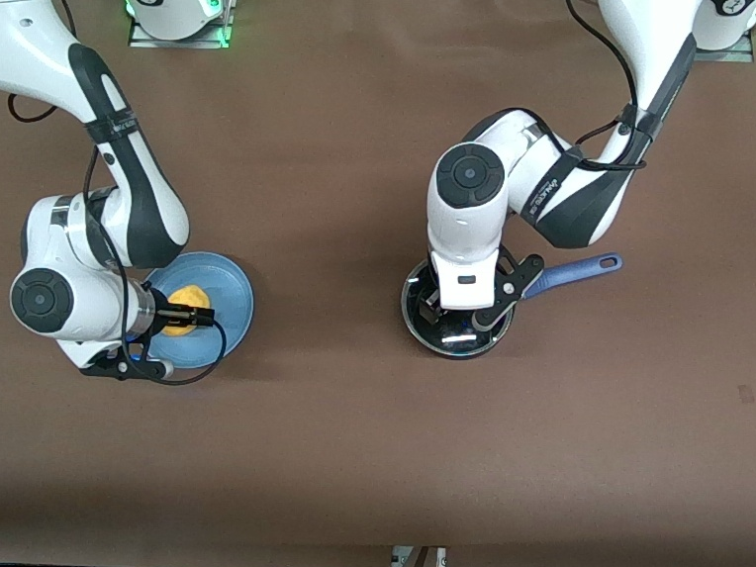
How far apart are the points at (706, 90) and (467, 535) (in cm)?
91.1
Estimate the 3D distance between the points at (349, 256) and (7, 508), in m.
0.651
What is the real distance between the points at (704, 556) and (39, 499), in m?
1.011
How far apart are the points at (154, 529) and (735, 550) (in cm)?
87.5
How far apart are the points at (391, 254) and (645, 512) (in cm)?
57.7
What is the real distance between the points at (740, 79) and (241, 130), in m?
0.949
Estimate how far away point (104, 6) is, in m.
1.277
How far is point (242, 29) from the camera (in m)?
1.268
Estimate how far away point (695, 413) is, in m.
1.031
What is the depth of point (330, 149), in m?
1.187
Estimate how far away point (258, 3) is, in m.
1.286
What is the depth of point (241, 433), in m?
1.019
